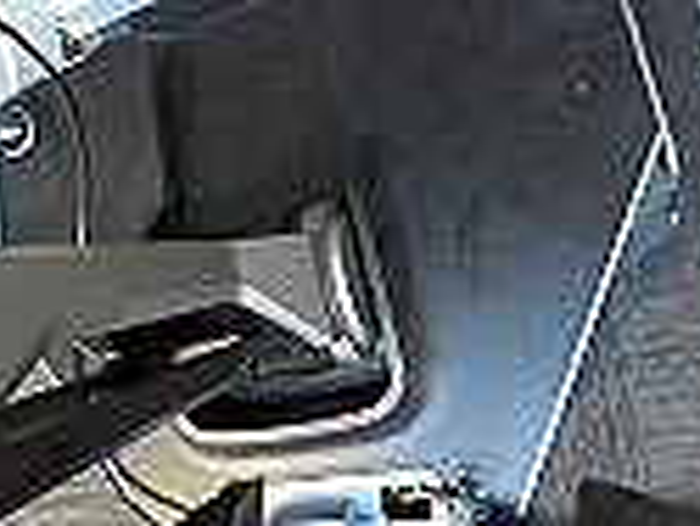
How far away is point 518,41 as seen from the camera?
0.393 meters

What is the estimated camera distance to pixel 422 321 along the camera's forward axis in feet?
1.302

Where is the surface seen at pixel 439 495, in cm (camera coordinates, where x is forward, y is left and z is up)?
(38.4, -7.1, -18.4)

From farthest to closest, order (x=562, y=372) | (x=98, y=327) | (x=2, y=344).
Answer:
(x=562, y=372), (x=98, y=327), (x=2, y=344)

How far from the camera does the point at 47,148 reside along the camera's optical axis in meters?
0.530

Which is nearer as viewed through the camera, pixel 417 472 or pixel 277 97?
pixel 417 472

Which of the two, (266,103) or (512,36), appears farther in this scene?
(266,103)

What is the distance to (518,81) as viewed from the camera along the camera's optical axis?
0.392 meters

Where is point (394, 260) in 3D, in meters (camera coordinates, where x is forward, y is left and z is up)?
(0.407, -0.037, 0.003)

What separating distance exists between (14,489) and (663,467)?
704 mm

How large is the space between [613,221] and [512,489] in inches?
8.51

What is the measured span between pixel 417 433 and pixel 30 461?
0.301 m

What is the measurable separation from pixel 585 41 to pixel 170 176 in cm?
38.9

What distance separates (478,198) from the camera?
393mm

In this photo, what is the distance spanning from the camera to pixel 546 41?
1.270 ft

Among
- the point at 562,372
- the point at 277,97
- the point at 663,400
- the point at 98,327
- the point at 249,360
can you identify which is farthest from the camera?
the point at 663,400

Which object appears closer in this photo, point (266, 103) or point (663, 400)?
point (266, 103)

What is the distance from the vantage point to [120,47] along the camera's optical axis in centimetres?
51.0

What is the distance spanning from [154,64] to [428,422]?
0.445 m

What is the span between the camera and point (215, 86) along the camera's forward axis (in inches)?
20.36

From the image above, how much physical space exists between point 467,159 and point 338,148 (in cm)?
12.4

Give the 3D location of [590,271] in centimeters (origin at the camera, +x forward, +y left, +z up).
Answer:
(36.5, -18.0, -0.6)

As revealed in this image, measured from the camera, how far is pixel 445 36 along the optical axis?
0.411 metres
